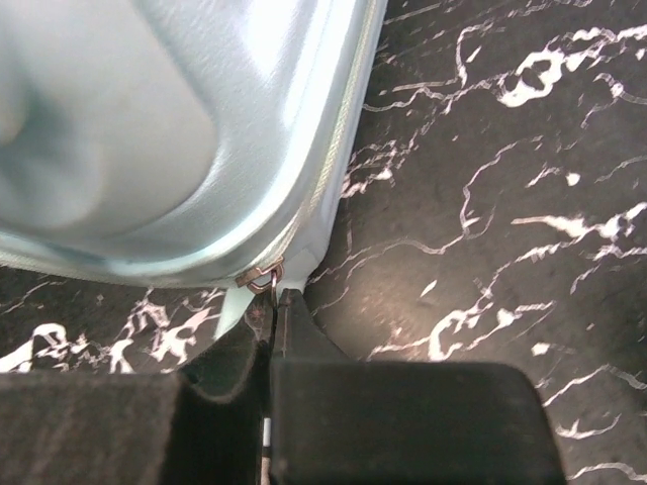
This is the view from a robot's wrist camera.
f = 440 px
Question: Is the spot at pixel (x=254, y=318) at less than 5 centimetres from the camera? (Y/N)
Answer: N

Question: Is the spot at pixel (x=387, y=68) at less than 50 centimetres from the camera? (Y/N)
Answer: Y

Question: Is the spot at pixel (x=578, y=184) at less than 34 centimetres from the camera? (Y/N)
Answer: Y

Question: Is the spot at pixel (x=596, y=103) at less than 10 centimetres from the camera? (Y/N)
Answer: N

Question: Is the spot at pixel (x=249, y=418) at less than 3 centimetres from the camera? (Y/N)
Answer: N

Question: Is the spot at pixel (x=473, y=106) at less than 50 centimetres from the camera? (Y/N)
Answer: Y

